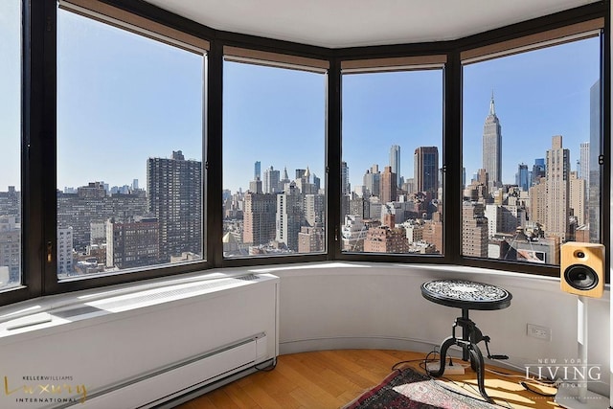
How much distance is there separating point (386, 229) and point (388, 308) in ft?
2.16

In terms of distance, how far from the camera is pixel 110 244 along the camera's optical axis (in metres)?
2.11

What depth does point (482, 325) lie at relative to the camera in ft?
7.92

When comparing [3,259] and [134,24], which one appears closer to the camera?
[3,259]

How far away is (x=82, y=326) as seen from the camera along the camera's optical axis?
5.15 ft

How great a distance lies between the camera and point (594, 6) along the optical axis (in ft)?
7.14

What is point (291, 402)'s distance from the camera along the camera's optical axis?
1.99 m

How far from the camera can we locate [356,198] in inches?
112

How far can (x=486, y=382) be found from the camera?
220 centimetres

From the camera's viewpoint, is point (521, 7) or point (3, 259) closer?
point (3, 259)

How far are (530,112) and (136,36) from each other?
2837mm

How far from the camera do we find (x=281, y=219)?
9.16 feet

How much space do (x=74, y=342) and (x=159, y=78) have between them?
1.71 metres

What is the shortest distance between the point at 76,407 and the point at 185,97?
1.96 metres

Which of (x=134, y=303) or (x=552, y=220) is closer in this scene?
(x=134, y=303)

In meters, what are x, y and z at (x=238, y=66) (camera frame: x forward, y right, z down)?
(2.63, -0.55, -1.11)

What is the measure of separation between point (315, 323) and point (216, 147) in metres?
1.59

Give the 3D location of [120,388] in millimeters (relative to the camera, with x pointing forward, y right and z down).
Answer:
(1669, -951, 939)

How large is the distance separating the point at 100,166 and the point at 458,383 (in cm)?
272

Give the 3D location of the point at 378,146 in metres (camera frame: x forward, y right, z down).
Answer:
(2.81, 0.62, -0.50)

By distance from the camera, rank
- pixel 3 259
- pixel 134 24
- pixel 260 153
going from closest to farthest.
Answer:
pixel 3 259 < pixel 134 24 < pixel 260 153

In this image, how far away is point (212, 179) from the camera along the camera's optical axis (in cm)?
253

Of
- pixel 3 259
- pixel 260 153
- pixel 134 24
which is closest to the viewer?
pixel 3 259
